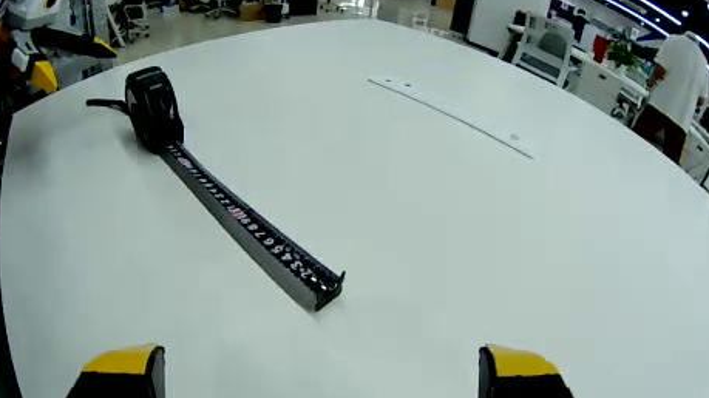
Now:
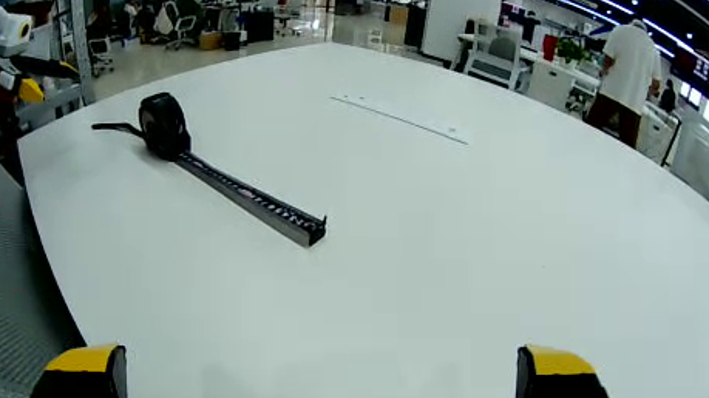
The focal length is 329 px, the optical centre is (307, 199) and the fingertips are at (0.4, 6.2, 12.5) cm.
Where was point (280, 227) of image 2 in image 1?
[279, 276]
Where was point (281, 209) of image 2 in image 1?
[283, 247]
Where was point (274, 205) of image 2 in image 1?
[273, 240]
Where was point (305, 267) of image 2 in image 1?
[308, 340]
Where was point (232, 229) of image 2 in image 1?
[220, 266]
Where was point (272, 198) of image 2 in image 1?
[272, 227]
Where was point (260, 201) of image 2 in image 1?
[255, 230]
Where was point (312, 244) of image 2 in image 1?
[321, 308]
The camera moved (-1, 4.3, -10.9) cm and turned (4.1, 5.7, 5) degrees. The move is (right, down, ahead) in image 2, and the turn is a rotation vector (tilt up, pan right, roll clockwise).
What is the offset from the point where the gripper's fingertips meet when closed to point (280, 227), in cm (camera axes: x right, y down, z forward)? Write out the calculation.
Same point in image 1: (279, 276)
Lens distortion: small
With the camera's turn undone = (279, 276) rotated by (-4.1, -5.7, -5) degrees = (253, 306)
Parallax in y = 306 − 227 = 79 px
Pixels from centre = 306 − 199 = 107 px
Depth = (focal length × move down − pixels from centre × move ahead) / parallax = (329 × 4.3 − 107 × (-10.9)) / 79 = (1414.7 − (-1166.3)) / 79 = 2581 / 79 = 32.7 cm
Right of the camera = (x − centre x) × depth / focal length = (280 − 307) × 32.7 / 329 = -2.7 cm
Down from the camera = (y − centre y) × depth / focal length = (227 − 199) × 32.7 / 329 = 2.8 cm
From the fingertips = (right, down, depth) − fingertips = (-2.7, 2.8, 32.7) − (0.4, 6.2, 12.5) = (-3.1, -3.4, 20.2) cm
Between the fingers? no
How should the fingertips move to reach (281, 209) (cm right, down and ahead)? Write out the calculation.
Same point in image 1: (283, 247)
Lens distortion: small
With the camera's turn undone = (283, 247) rotated by (-4.1, -5.7, -5) degrees = (255, 275)
Parallax in y = 275 − 209 = 66 px
Pixels from centre = 275 − 199 = 76 px
Depth = (focal length × move down − pixels from centre × move ahead) / parallax = (329 × 4.3 − 76 × (-10.9)) / 66 = (1414.7 − (-828.4)) / 66 = 2243.1 / 66 = 34.0 cm
Right of the camera = (x − centre x) × depth / focal length = (281 − 307) × 34.0 / 329 = -2.7 cm
Down from the camera = (y − centre y) × depth / focal length = (209 − 199) × 34.0 / 329 = 1.0 cm
From the fingertips = (right, down, depth) − fingertips = (-2.7, 1.0, 34.0) − (0.4, 6.2, 12.5) = (-3.1, -5.2, 21.5) cm
Between the fingers? no
